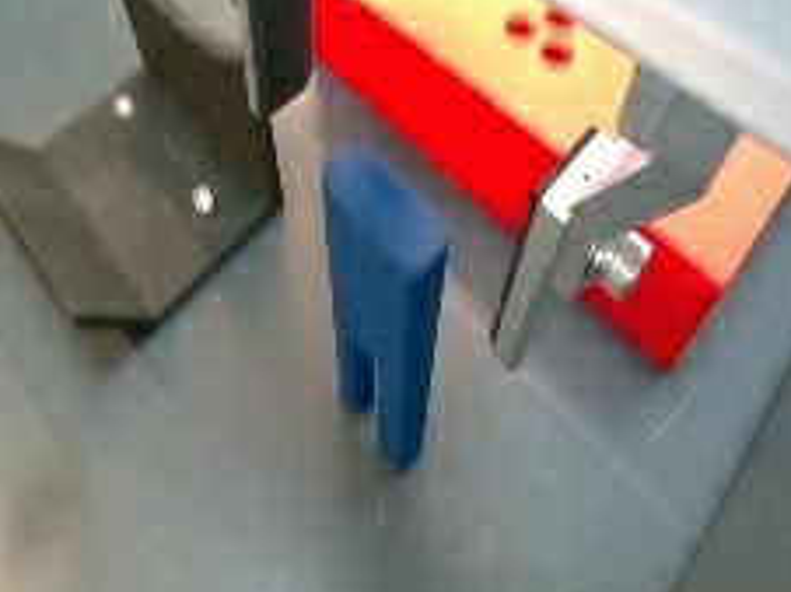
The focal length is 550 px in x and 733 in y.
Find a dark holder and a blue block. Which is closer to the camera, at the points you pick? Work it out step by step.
Dark holder: at (134, 204), depth ≈ 27.5 cm
Blue block: at (386, 246), depth ≈ 14.0 cm
Depths: 14.0 < 27.5
Closer to the camera: blue block
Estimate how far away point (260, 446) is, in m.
0.23
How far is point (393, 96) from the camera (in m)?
0.29
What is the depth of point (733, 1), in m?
0.06
